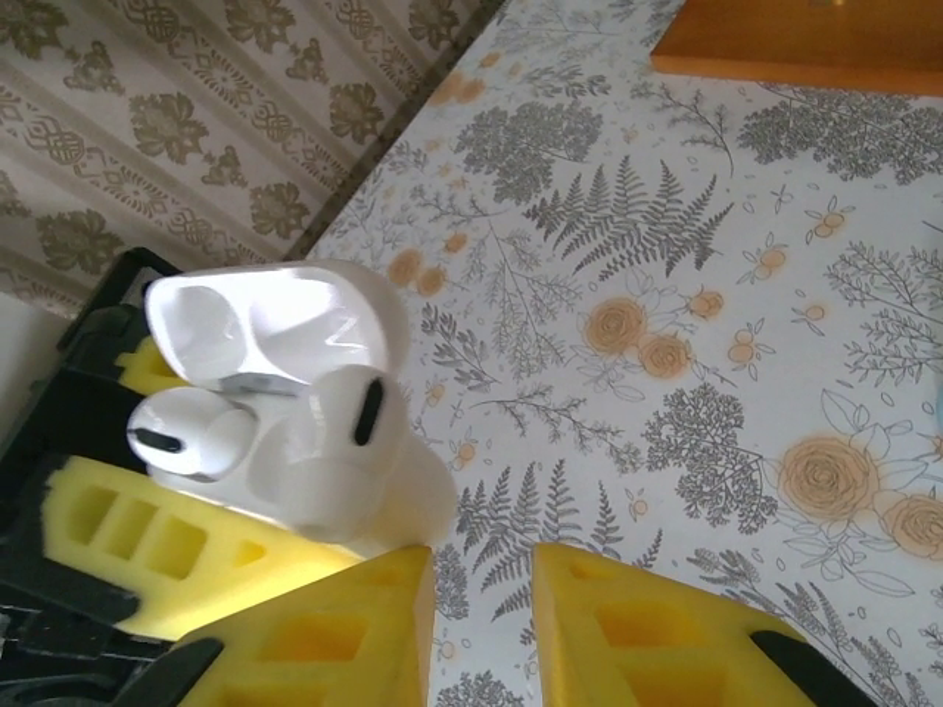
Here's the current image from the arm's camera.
What's the earbud at pixel [184, 430]'s width?
0.6 inches
Depth to the earbud at pixel [184, 430], please.
3.7 inches
If you measured the earbud at pixel [184, 430] with a tape, what would you get along its longest side?
0.8 inches
